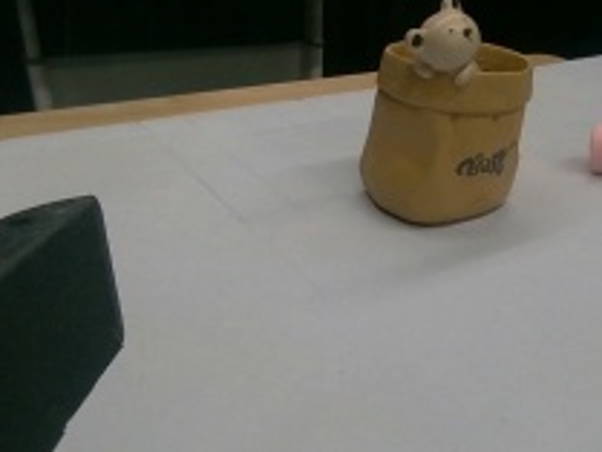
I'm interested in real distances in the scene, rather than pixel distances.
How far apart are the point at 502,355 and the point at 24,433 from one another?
18.9 cm

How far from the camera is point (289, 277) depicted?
0.893 ft

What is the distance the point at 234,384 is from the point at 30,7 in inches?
61.19

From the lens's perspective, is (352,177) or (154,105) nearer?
(352,177)

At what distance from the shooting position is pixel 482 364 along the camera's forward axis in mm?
222

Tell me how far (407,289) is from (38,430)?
0.672ft

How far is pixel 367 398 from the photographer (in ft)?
0.681

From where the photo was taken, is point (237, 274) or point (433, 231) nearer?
point (237, 274)

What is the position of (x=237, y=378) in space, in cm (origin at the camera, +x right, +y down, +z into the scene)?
(-2.1, 5.2, 21.7)

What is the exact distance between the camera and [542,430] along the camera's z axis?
7.60 inches

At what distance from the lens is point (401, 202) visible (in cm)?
31.0

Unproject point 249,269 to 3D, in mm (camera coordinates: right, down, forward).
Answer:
(-21, 19, 278)

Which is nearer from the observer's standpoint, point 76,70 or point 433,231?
point 433,231

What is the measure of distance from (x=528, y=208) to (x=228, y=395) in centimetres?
20.6

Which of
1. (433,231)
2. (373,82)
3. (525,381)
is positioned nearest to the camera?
(525,381)

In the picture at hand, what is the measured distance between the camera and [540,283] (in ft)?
0.883

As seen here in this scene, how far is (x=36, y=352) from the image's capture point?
0.073 metres

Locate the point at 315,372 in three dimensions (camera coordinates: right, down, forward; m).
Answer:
(0.006, 0.052, 0.218)

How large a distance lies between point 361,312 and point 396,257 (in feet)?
0.154

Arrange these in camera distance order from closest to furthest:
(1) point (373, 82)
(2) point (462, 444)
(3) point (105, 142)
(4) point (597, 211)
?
(2) point (462, 444), (4) point (597, 211), (3) point (105, 142), (1) point (373, 82)

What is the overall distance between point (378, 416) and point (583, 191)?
8.96 inches

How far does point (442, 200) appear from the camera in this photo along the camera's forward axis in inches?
11.93

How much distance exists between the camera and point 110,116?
0.487 metres
